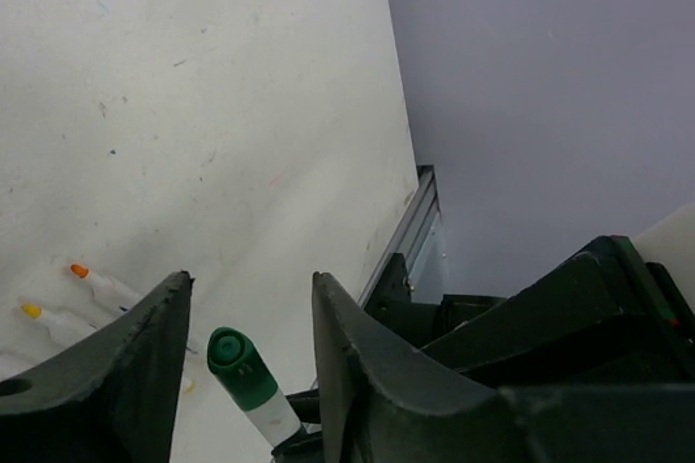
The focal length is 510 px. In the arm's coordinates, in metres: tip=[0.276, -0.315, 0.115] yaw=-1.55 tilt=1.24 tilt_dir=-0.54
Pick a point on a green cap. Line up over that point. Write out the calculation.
Green cap: pixel (235, 363)
Going straight down, the gripper lands at: (35, 265)
Offset right in the image ≈ -0.018 m (measured parallel to the ground, though from here the point appears right of the landing spot)
Offset up in the image ≈ -0.020 m
Image right, in the arm's axes = (cos(yaw), sin(yaw)) = (cos(-1.55), sin(-1.55)) = (0.021, -1.000)
Image up, in the arm's axes = (-sin(yaw), cos(yaw)) = (1.000, 0.021)
Move = offset right · image right + offset up · image up = -0.018 · (0.021, -1.000) + (-0.020) · (1.000, 0.021) = (-0.020, 0.018) m
Goal = tip + move = (0.276, -0.315) + (-0.020, 0.018) = (0.256, -0.297) m
Length of the move = √((-0.020)² + 0.018²) = 0.027 m
Lined up before moving (within 0.02 m)? 0.027 ≥ 0.02, so no
